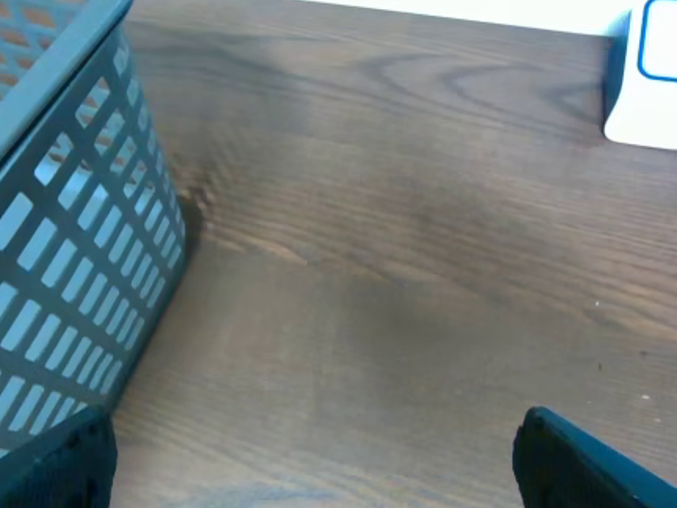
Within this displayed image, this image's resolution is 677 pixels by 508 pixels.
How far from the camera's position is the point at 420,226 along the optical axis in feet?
1.59

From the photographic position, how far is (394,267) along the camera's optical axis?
0.47m

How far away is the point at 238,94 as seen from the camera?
56.8 cm

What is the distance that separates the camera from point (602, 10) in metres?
0.57

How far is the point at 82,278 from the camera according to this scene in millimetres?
285

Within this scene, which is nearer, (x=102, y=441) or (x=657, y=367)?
(x=102, y=441)

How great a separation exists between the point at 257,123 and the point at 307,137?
59 millimetres

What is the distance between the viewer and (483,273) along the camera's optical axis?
462 millimetres

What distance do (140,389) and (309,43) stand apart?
0.43 m

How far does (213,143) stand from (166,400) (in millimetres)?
270

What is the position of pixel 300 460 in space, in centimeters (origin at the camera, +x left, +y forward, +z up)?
(3.0, 39.4, -16.0)

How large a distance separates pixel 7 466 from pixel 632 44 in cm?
56.9

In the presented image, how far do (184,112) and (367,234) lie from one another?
25.5 centimetres

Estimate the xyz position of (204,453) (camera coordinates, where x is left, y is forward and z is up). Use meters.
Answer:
(0.107, 0.396, -0.158)

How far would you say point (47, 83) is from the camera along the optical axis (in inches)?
7.73

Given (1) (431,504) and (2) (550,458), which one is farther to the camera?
(1) (431,504)

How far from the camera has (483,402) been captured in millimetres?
411

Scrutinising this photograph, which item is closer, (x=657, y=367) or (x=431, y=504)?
(x=431, y=504)

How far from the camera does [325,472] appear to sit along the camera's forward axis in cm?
39.0

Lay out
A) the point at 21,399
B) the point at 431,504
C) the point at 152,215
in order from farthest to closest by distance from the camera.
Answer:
the point at 431,504 > the point at 152,215 > the point at 21,399

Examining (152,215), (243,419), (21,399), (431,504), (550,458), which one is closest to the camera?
(550,458)

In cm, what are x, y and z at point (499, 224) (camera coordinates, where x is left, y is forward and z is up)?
(-14.9, 48.4, 2.7)

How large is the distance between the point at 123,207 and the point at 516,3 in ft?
1.65
